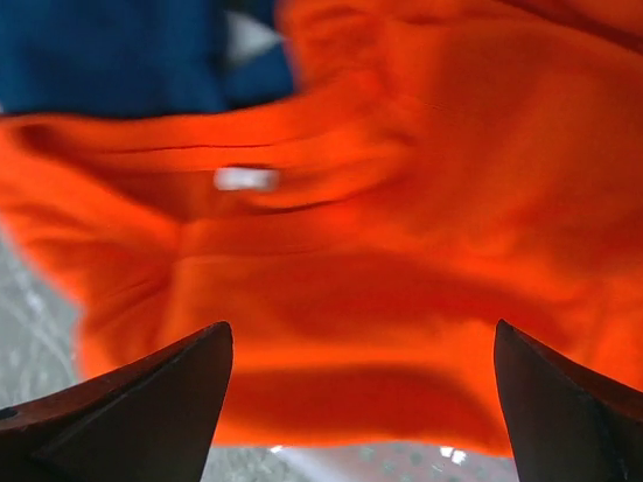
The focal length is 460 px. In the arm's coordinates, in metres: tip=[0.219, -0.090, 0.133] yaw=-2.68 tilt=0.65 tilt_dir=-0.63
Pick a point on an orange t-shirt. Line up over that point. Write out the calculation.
Orange t-shirt: at (524, 162)
Where the gripper would land: (419, 271)
Offset right in the picture ≈ 0.043 m
Offset up in the picture ≈ 0.050 m
Picture right, in the arm's axes = (cos(yaw), sin(yaw)) = (cos(-2.68), sin(-2.68)) = (-0.895, -0.445)
Picture up, in the arm's axes = (-sin(yaw), cos(yaw)) = (0.445, -0.895)
Move = offset right * picture right + offset up * picture up = 0.043 * (-0.895, -0.445) + 0.050 * (0.445, -0.895) = (-0.016, -0.064) m
Target = tip + move = (0.219, -0.090) + (-0.016, -0.064) = (0.203, -0.154) m
Length of the move = sqrt((-0.016)^2 + (-0.064)^2) = 0.066 m
Already lined up (within 0.02 m)? 0.066 >= 0.02, so no
